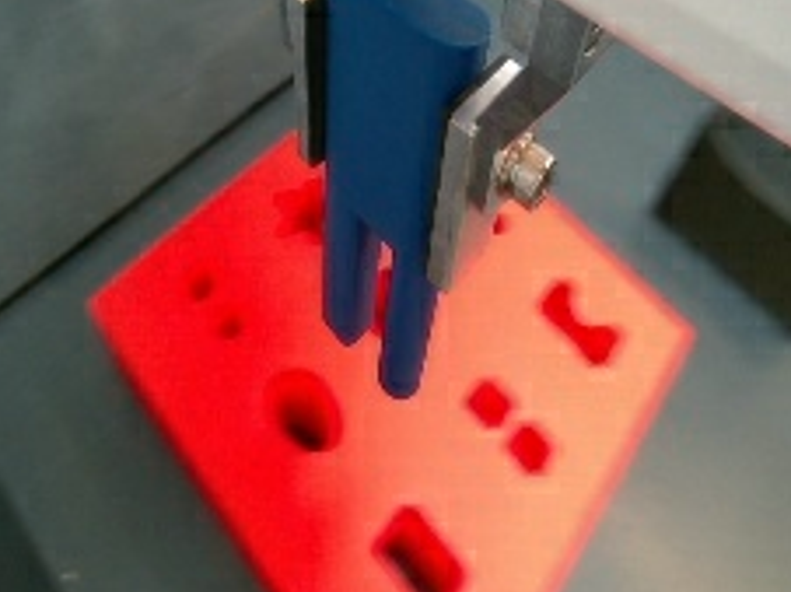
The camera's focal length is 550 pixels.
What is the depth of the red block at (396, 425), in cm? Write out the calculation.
True size ≈ 23.6 cm
Opposite edges: (247, 545), (610, 254)
Size in pixels = √((610 - 247)² + (545 - 254)²) = 465 px
Depth = focal length × true size / size in pixels = 550 × 23.6 / 465 = 27.9 cm
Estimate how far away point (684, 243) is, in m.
0.40
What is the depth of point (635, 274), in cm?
38.2
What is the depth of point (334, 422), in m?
0.27
